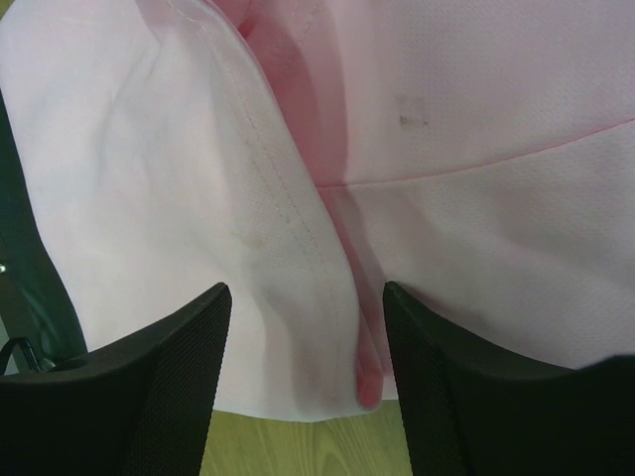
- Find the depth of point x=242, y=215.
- I'd estimate 14.9 cm.
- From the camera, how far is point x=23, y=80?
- Point x=23, y=80 sits about 22.1 cm away.
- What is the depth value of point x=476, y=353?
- Close to 8.0 cm.
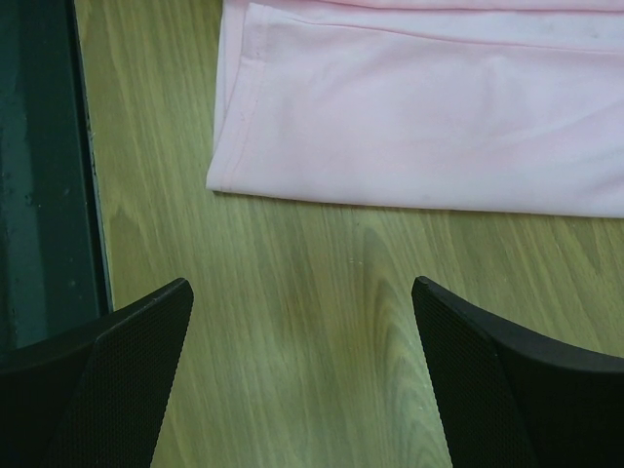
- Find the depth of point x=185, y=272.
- I'd estimate 26.5 cm.
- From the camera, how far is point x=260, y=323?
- Point x=260, y=323 sits about 25.6 cm away.
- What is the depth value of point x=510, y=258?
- Close to 24.6 cm.
